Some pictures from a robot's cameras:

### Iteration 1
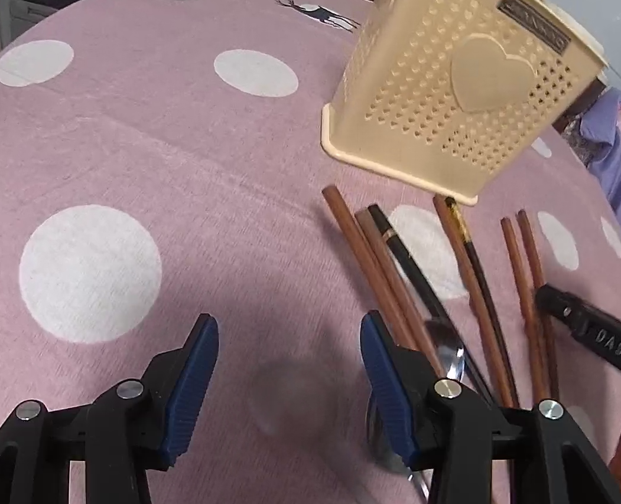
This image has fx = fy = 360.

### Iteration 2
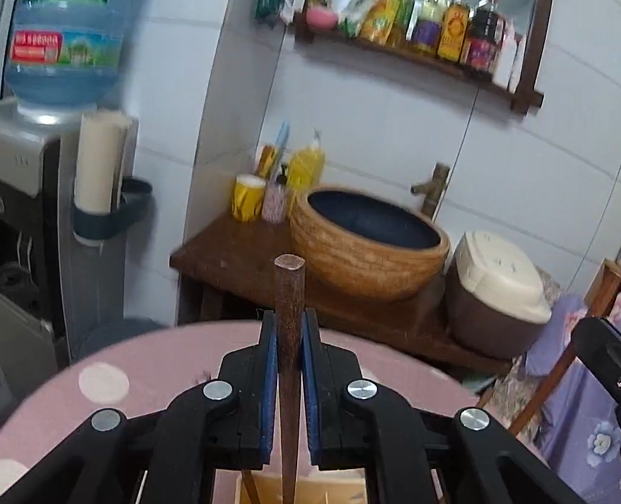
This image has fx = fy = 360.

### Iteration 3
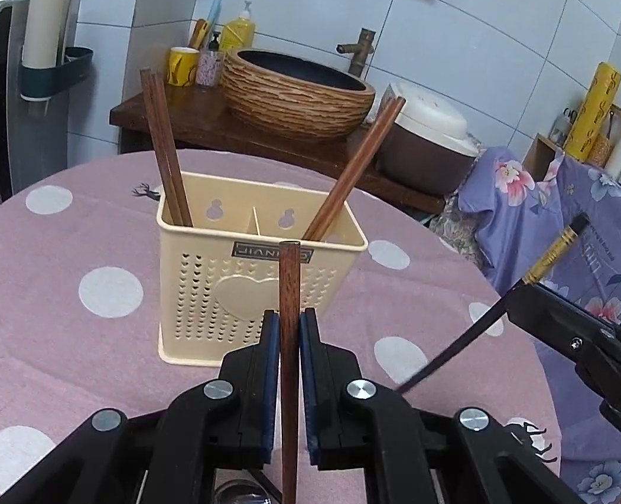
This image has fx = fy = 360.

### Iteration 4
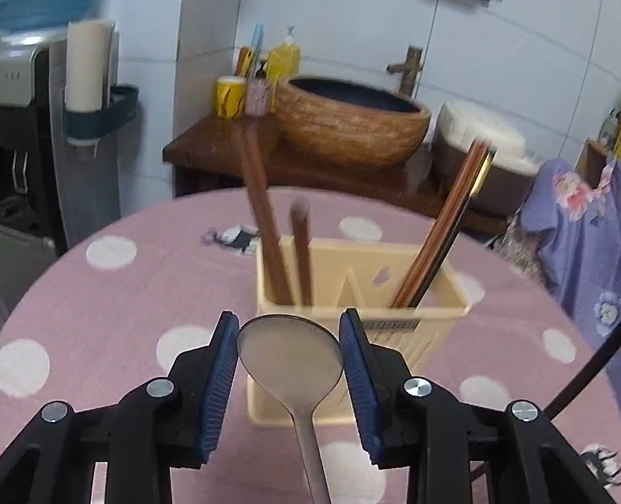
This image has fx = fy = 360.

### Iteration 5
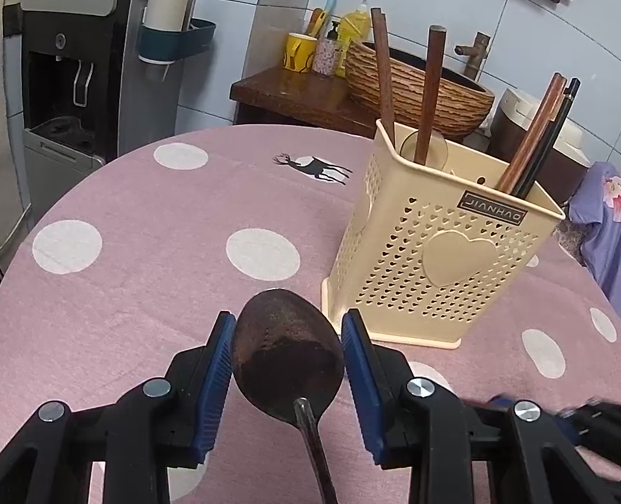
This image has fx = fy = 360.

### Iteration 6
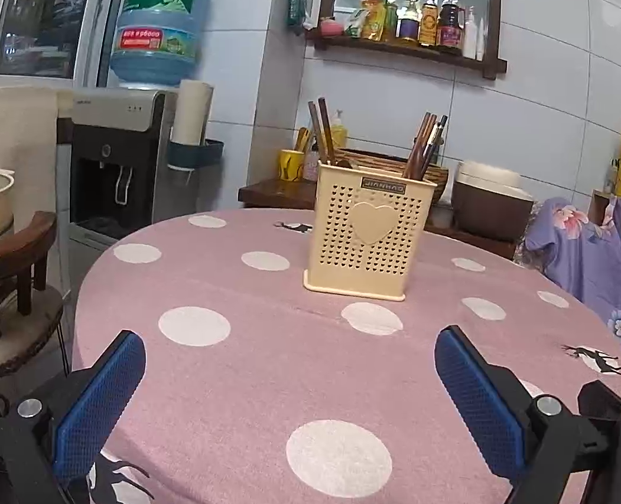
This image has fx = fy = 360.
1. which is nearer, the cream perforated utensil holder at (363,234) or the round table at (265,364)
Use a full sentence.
Between the cream perforated utensil holder at (363,234) and the round table at (265,364), the lens is nearest to the round table.
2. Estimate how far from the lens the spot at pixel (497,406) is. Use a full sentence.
The spot at pixel (497,406) appears at a camera distance of 7.4 centimeters.
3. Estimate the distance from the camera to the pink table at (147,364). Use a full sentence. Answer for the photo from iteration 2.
The z-distance from the camera to the pink table at (147,364) is 45.6 centimeters.
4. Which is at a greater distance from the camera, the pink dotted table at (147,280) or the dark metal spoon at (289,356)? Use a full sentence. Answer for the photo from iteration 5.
Of the pair the pink dotted table at (147,280) and the dark metal spoon at (289,356), the one farther out is the pink dotted table.
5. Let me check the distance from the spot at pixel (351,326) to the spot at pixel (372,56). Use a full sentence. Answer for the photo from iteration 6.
As the crow flies, the spot at pixel (351,326) to the spot at pixel (372,56) is 118.7 centimeters.
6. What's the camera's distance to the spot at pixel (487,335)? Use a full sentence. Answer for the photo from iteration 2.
The distance between the lens and the spot at pixel (487,335) is 64.8 centimeters.
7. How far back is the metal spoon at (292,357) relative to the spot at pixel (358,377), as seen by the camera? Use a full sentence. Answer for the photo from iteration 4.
The metal spoon at (292,357) is more remote from the camera than the spot at pixel (358,377) by 2.9 centimeters.
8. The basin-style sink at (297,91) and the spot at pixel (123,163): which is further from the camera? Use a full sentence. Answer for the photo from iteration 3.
In terms of distance to the camera, between the basin-style sink at (297,91) and the spot at pixel (123,163) the larger belongs to the basin-style sink at (297,91).
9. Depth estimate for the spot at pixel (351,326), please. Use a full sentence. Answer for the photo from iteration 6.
Measured from the camera, the spot at pixel (351,326) is 37.9 centimeters away.
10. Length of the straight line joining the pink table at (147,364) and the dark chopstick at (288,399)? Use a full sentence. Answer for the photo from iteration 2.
The actual distance between the pink table at (147,364) and the dark chopstick at (288,399) is close to 41.8 centimeters.
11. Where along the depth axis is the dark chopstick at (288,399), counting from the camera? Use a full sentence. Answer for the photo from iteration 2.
The scene depth at the dark chopstick at (288,399) is 11.7 centimeters.
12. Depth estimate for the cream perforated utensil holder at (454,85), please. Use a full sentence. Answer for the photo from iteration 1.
The range from the camera to the cream perforated utensil holder at (454,85) is 17.8 centimeters.
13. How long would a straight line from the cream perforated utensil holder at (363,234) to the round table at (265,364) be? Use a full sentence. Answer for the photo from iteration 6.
From the cream perforated utensil holder at (363,234) to the round table at (265,364) it is 19.8 centimeters.
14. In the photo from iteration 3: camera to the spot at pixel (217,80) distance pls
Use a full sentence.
Along the camera's viewing axis, the spot at pixel (217,80) is 92.6 centimeters out.
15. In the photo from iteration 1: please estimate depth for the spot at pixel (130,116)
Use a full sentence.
From where the picture was taken, the spot at pixel (130,116) is about 19.0 centimeters away.
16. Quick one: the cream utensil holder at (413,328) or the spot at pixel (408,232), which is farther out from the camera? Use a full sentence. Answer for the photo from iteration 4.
Out of the spot at pixel (408,232) and the cream utensil holder at (413,328), the one further from the camera is the spot at pixel (408,232).
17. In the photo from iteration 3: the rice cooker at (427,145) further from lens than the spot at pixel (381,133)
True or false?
True
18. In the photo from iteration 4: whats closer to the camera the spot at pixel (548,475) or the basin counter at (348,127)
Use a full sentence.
Of the spot at pixel (548,475) and the basin counter at (348,127), the shallower in depth is the spot at pixel (548,475).
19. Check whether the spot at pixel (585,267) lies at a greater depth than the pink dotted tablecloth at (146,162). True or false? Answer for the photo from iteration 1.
True
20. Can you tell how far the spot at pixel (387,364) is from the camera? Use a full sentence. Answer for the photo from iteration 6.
In camera coordinates, the spot at pixel (387,364) has a depth of 31.9 centimeters.
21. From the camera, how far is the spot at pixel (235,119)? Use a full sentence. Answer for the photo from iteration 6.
Looking through the camera, the spot at pixel (235,119) is about 101.3 centimeters away.
